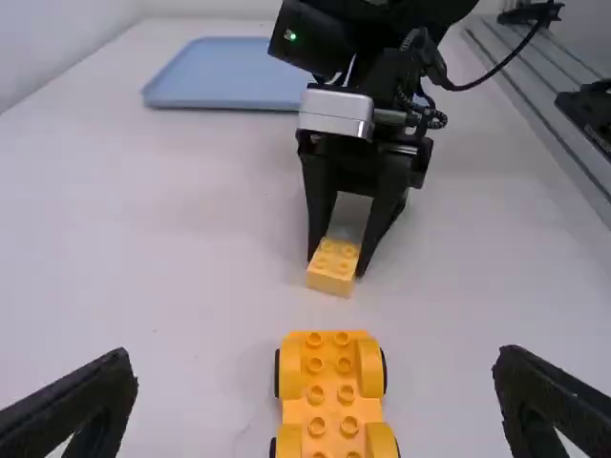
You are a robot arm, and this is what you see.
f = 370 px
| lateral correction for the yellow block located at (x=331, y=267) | Right. |
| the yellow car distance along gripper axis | 7.5 centimetres. |
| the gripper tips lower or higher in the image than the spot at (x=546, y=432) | Higher. |
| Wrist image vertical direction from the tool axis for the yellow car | Down. |
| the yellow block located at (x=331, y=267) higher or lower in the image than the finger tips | Higher. |
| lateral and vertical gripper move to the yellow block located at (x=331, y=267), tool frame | Right: 1.2 centimetres / down: 6.7 centimetres. |
